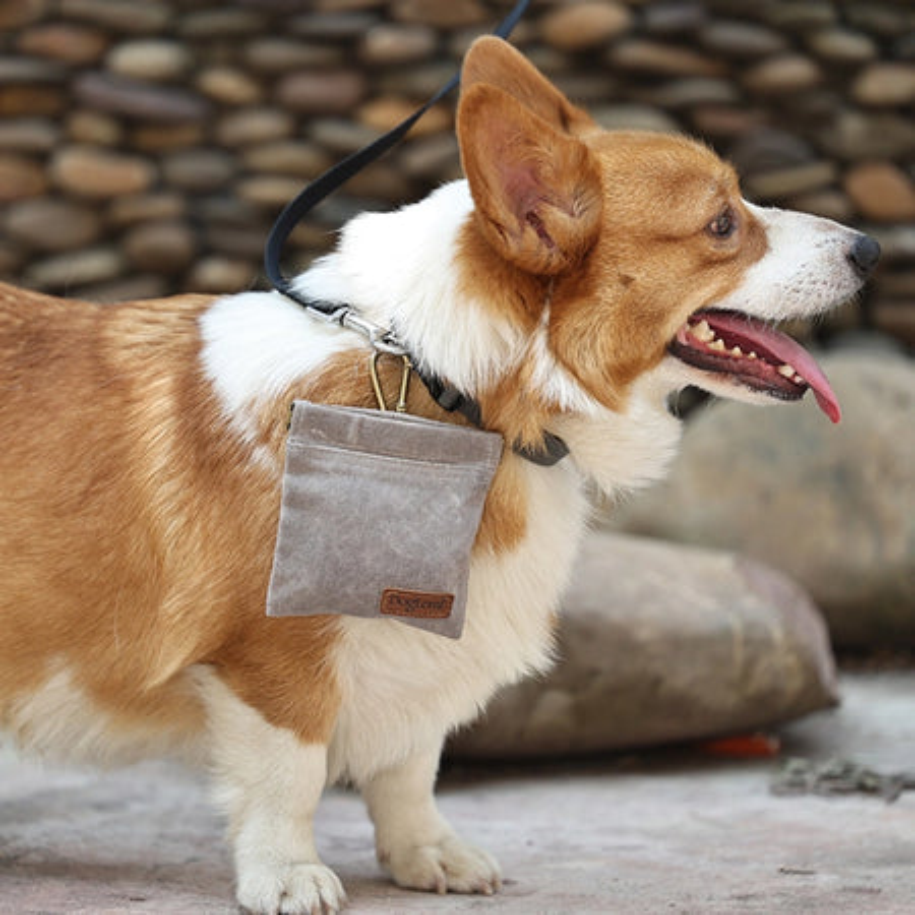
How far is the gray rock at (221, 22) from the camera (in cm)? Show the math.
Endpoints: (178, 26), (265, 19)
Actual size ≈ 35.8 cm
Apparent size = √((265 - 178)² + (26 - 19)²) = 87 px
Focal length ≈ 1430 px
Depth = focal length · actual size / apparent size = 1430 · 35.8 / 87 = 588.4 cm
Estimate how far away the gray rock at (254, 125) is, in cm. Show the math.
Endpoints: (215, 133), (292, 119)
Actual size ≈ 32.4 cm
Apparent size = √((292 - 215)² + (133 - 119)²) = 78 px
Depth = focal length · actual size / apparent size = 1430 · 32.4 / 78 = 594.0 cm
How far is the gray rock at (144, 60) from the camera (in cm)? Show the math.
Endpoints: (106, 59), (191, 59)
Actual size ≈ 34.9 cm
Apparent size = 191 - 106 = 85 px
Depth = focal length · actual size / apparent size = 1430 · 34.9 / 85 = 587.1 cm
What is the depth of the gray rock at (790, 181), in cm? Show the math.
Endpoints: (747, 191), (835, 173)
Actual size ≈ 37.6 cm
Apparent size = √((835 - 747)² + (191 - 173)²) = 90 px
Depth = focal length · actual size / apparent size = 1430 · 37.6 / 90 = 597.4 cm
